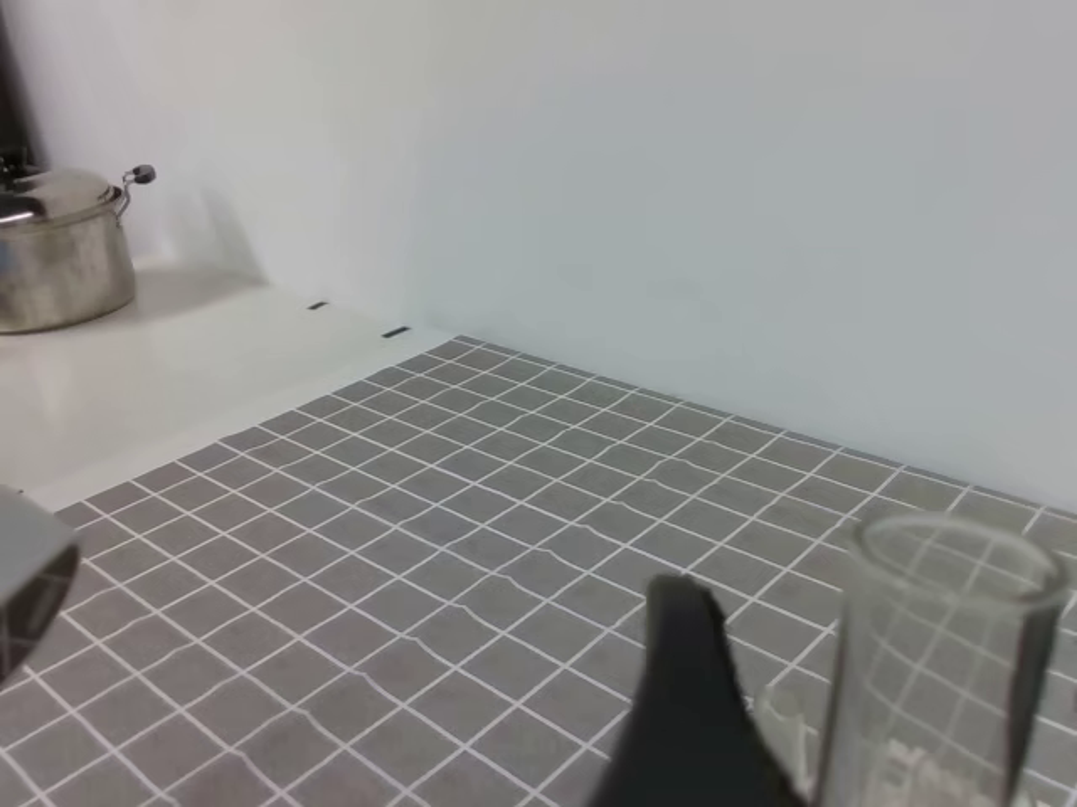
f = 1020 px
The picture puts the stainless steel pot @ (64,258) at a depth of 43.1 inches.
